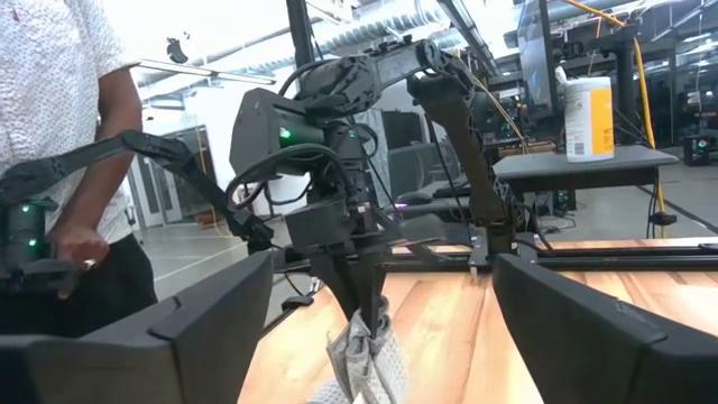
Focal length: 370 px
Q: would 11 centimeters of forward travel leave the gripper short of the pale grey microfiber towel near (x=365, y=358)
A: Yes.
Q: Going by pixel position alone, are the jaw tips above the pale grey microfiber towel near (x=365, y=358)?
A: Yes.
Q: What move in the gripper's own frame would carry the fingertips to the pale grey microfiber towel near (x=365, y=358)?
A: 0.2 centimeters left, 17.8 centimeters down, 15.2 centimeters forward.
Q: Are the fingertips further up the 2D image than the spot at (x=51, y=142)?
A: No.
